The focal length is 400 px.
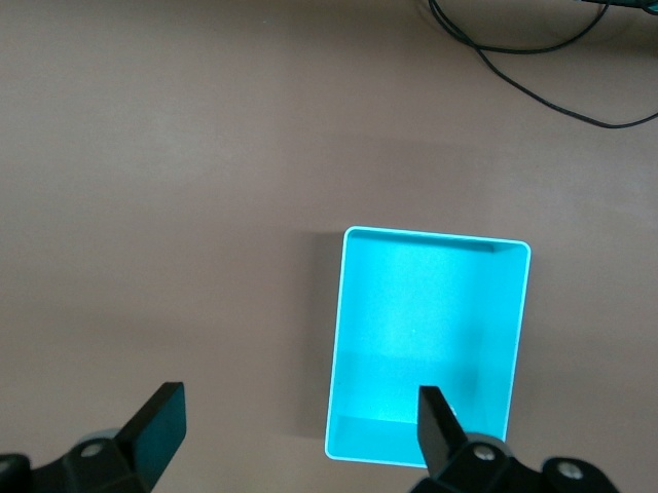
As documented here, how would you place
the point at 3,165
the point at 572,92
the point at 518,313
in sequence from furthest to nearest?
the point at 3,165 → the point at 572,92 → the point at 518,313

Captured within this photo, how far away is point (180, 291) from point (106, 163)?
0.228 meters

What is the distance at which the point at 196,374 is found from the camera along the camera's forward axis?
0.638 metres

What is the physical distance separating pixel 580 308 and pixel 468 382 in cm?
20.7

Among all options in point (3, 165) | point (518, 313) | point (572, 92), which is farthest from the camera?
point (3, 165)

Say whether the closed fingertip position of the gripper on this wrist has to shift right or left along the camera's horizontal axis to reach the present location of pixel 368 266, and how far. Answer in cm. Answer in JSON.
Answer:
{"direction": "right", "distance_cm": 6.8}

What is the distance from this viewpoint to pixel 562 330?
612mm

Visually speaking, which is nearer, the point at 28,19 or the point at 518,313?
the point at 518,313

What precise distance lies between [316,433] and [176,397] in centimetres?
55.8

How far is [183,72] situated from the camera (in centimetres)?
59.6

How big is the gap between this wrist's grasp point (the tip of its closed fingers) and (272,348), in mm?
484

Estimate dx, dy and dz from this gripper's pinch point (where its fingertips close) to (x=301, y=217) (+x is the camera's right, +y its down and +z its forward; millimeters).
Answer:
(-35, -107, 446)

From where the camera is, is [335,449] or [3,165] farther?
[3,165]

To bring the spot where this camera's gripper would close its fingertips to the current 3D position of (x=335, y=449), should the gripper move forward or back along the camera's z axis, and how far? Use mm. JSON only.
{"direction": "forward", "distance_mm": 387}

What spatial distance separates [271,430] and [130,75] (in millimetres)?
599

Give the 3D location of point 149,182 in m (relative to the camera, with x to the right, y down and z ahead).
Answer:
(-0.281, -0.102, 0.613)

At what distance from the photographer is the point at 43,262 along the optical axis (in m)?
0.630

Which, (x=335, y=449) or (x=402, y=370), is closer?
(x=335, y=449)

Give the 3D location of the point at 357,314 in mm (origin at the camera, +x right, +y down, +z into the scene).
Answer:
(40, 104, 618)

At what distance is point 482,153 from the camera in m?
0.592

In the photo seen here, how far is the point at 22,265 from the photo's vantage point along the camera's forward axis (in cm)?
63.2

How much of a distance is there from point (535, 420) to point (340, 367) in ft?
1.053

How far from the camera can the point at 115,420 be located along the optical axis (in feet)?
2.135

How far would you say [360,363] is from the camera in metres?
0.626

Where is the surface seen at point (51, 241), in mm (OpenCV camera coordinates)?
(-444, -10, 627)

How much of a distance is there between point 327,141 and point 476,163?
0.741 ft

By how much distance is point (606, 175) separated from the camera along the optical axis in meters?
0.589
